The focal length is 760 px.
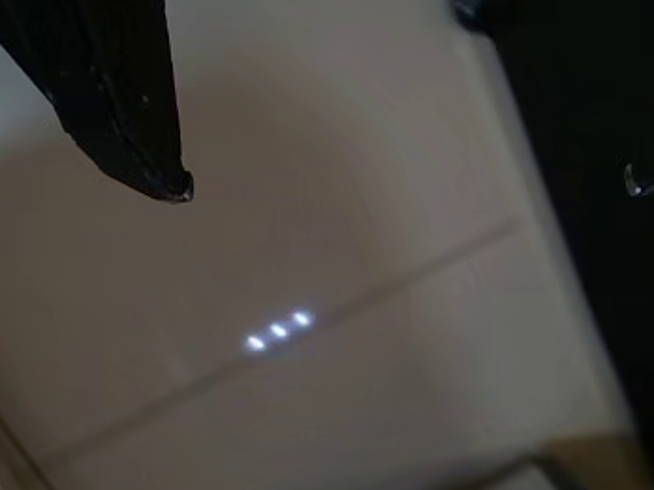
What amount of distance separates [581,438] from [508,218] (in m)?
0.28

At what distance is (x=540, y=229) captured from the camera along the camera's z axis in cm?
77.1

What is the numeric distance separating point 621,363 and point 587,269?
0.404 ft

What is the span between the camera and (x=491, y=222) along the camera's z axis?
0.76 metres

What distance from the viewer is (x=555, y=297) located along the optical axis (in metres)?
0.80

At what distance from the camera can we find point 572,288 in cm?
79.8

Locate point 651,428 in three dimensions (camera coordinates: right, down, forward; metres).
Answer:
(0.370, 0.210, 0.856)

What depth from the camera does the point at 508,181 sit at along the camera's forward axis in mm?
750

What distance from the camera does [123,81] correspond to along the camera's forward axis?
8.4cm

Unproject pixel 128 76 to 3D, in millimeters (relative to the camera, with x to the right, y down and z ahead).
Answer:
(-22, -19, 85)

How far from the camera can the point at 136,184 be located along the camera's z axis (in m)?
0.10

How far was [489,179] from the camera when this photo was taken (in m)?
0.75

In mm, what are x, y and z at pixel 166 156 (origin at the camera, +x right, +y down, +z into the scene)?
(-21, -12, 101)

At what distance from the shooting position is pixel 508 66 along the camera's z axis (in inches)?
27.57
